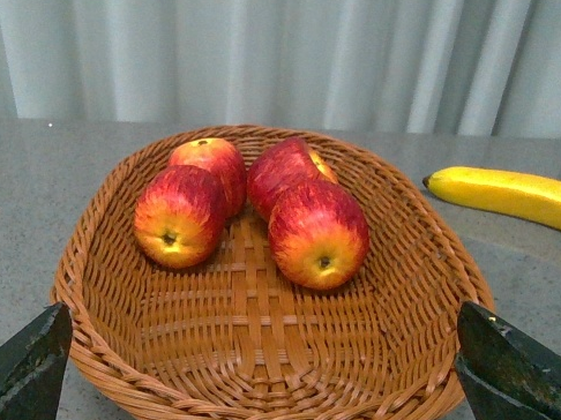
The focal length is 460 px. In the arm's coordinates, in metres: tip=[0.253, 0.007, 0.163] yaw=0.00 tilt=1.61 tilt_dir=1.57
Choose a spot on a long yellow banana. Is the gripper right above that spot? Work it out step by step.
Long yellow banana: pixel (547, 201)
Spot straight below the gripper: below the picture
Gap right in the picture ≈ 0.294 m
Gap up in the picture ≈ 0.290 m
Picture right, in the arm's axes = (cos(yaw), sin(yaw)) = (cos(0.00), sin(0.00)) = (1.000, 0.000)
Picture up, in the arm's axes = (-sin(yaw), cos(yaw)) = (0.000, 1.000)
Move = gap right × picture right + gap up × picture up = 0.294 × (1.000, 0.000) + 0.290 × (0.000, 1.000) = (0.294, 0.290) m
Target = tip + move = (0.253, 0.007) + (0.294, 0.290) = (0.547, 0.297) m
Distance to move = √(0.294² + 0.290²) = 0.413 m
Lined up (within 0.02 m)? 0.413 ≥ 0.02, so no
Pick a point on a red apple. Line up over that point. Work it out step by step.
Red apple: pixel (217, 155)
Spot straight below the gripper: below the picture
Gap right in the picture ≈ -0.005 m
Gap up in the picture ≈ 0.262 m
Picture right, in the arm's axes = (cos(yaw), sin(yaw)) = (cos(0.00), sin(0.00)) = (1.000, 0.000)
Picture up, in the arm's axes = (-sin(yaw), cos(yaw)) = (0.000, 1.000)
Move = gap right × picture right + gap up × picture up = -0.005 × (1.000, 0.000) + 0.262 × (0.000, 1.000) = (-0.005, 0.262) m
Target = tip + move = (0.253, 0.007) + (-0.005, 0.262) = (0.248, 0.269) m
Distance to move = √((-0.005)² + 0.262²) = 0.262 m
Already lined up (within 0.02 m)? 0.262 ≥ 0.02, so no
